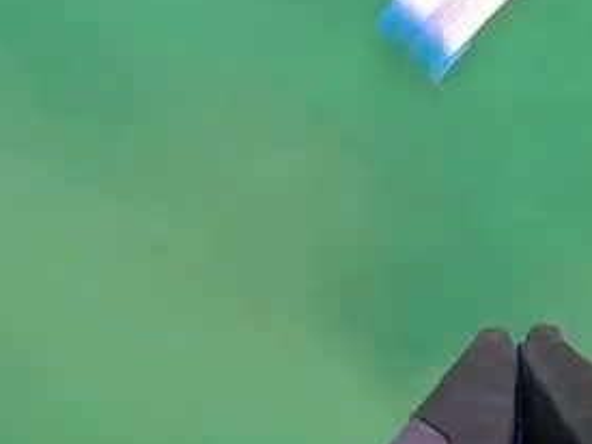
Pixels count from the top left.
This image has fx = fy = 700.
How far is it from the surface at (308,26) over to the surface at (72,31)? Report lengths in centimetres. Somewhere around 9.0 centimetres.
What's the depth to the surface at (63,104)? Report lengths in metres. The surface at (63,104) sits about 0.290 metres away.
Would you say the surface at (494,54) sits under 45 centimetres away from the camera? Yes
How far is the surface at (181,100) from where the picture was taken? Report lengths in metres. About 0.281 metres from the camera.
